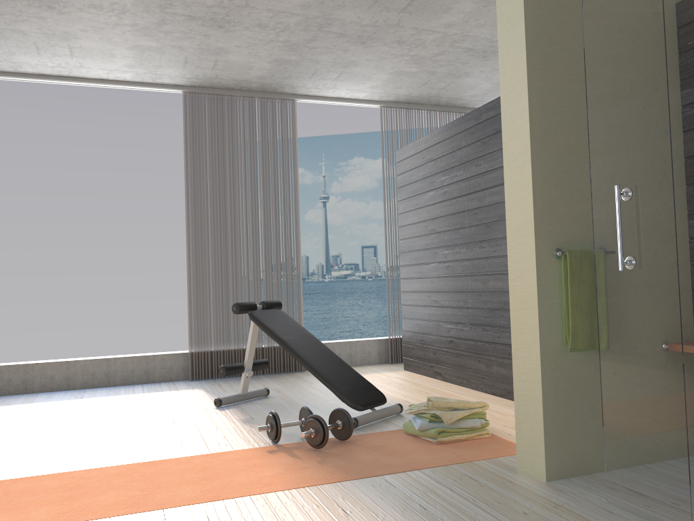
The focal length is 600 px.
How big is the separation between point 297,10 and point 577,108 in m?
2.31

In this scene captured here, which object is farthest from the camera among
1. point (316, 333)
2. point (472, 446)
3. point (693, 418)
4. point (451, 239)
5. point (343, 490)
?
point (316, 333)

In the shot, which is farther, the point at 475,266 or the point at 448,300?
the point at 448,300

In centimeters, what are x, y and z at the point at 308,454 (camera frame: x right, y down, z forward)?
(-19, 98, 304)

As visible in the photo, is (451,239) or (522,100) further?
(451,239)

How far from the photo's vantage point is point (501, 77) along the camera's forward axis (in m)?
2.75

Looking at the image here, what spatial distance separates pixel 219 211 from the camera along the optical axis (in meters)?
5.78

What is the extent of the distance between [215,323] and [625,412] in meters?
4.21

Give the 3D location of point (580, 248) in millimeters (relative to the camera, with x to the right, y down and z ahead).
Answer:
(1020, -52, 2626)

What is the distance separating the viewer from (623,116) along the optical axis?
212 centimetres

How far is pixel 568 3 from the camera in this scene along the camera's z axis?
8.76 ft

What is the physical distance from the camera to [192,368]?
5.62 meters

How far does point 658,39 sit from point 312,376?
428 centimetres

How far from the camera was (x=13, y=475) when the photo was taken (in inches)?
113

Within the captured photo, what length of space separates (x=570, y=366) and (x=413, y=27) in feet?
9.79

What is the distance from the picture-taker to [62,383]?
529 cm

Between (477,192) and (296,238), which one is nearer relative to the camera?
(477,192)

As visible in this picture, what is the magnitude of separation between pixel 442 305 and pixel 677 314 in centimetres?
318

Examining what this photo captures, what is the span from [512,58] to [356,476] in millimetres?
1975

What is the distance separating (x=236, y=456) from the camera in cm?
303

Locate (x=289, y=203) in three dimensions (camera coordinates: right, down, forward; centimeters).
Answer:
(-58, -57, 599)

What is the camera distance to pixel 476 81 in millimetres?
5826

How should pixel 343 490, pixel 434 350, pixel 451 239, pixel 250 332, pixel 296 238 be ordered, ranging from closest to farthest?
pixel 343 490
pixel 250 332
pixel 451 239
pixel 434 350
pixel 296 238
